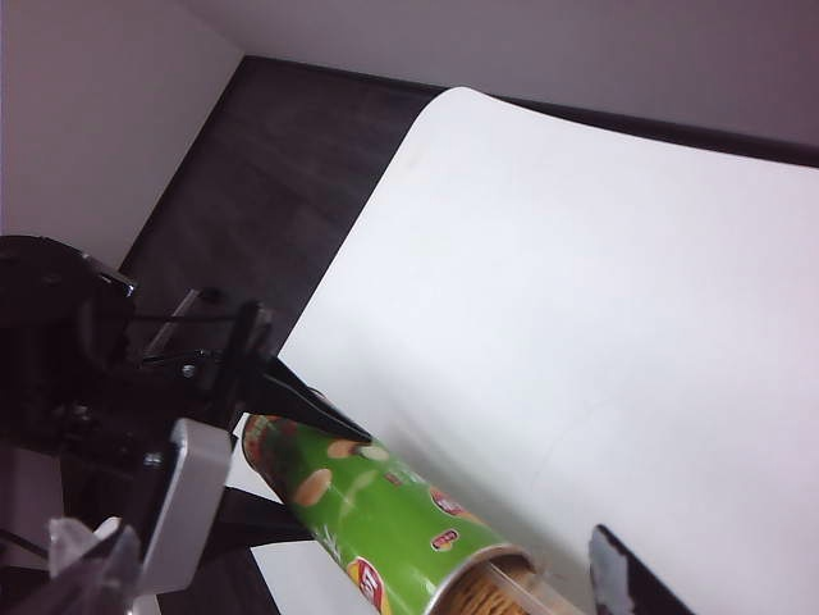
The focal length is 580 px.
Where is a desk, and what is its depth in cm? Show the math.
Location: (576, 295)
Opposite edges: (534, 551), (629, 138)
Span in pixels = √((629 - 534)² + (551 - 138)²) = 424 px
Actual span ≈ 29.4 cm
Depth = focal length · actual span / span in pixels = 580 · 29.4 / 424 = 40.2 cm
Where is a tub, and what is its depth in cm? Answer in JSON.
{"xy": [373, 506], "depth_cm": 27.7}
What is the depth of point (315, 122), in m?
2.52
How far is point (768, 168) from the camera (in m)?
0.35
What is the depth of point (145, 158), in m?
3.03
